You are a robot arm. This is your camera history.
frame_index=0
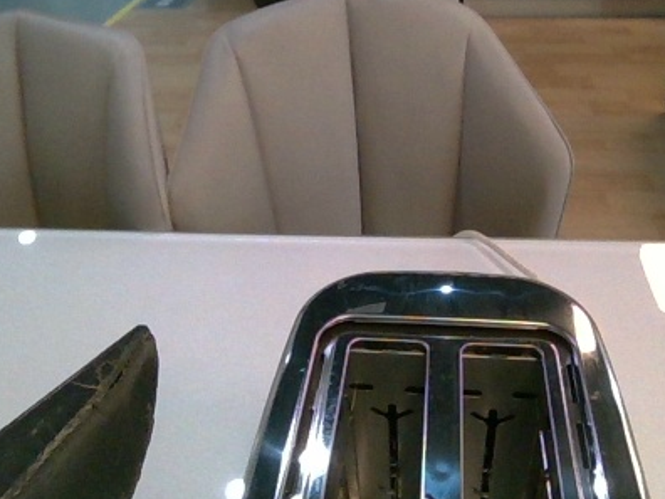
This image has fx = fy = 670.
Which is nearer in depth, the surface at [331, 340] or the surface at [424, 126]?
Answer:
The surface at [331, 340].
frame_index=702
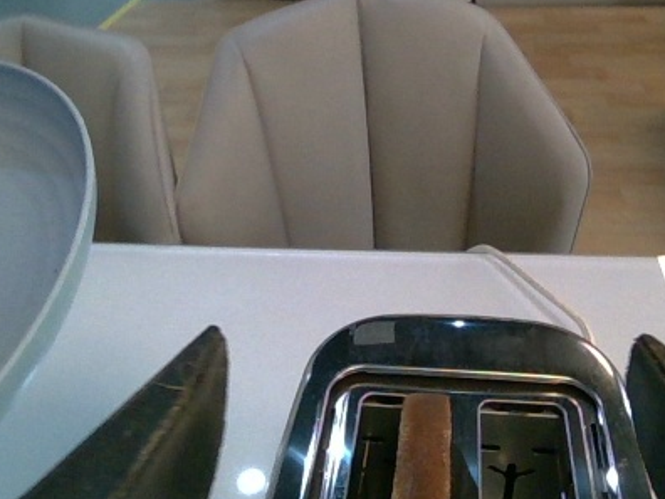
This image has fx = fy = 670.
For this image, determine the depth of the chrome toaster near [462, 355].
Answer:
310 mm.
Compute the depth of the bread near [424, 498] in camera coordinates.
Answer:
210 mm.
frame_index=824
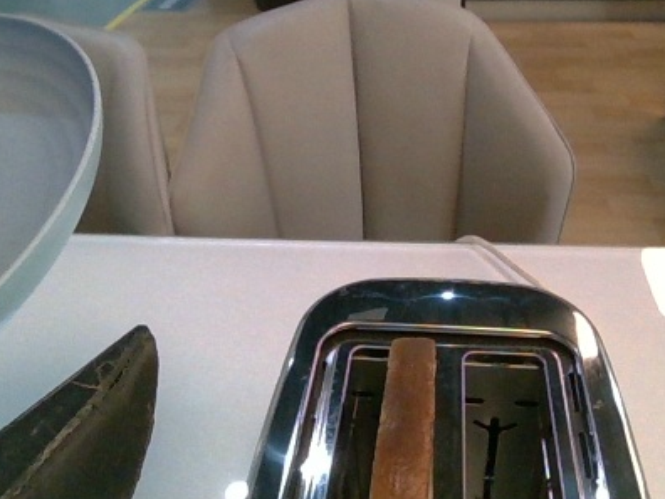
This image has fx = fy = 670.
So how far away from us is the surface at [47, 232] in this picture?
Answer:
186 mm.
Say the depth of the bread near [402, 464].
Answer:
211 mm.
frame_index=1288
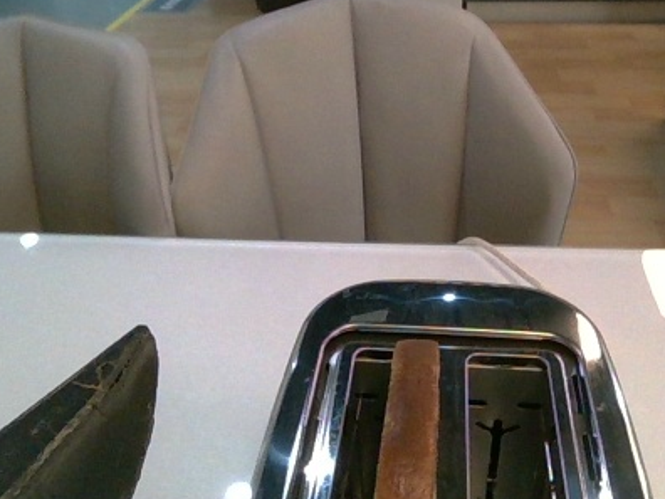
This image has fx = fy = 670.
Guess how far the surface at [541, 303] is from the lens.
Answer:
327 mm.
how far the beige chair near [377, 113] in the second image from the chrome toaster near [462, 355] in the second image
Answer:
580 mm.
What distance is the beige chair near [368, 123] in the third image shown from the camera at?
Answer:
867 mm.
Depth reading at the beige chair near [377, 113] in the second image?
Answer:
845 mm.
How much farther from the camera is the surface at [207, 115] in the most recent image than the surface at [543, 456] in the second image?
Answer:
497 mm.
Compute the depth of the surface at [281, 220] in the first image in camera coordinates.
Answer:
883 mm.
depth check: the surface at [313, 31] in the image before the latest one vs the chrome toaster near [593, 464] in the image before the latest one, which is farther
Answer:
The surface at [313, 31] in the image before the latest one.
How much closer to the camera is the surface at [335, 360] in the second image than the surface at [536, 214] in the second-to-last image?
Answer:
507 mm.
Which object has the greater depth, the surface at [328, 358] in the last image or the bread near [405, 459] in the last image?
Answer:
The surface at [328, 358] in the last image.
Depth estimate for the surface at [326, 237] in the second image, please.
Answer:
888 mm.
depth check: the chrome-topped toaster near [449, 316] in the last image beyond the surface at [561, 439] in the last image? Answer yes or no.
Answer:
Yes.
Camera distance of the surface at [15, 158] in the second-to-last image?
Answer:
254 mm.
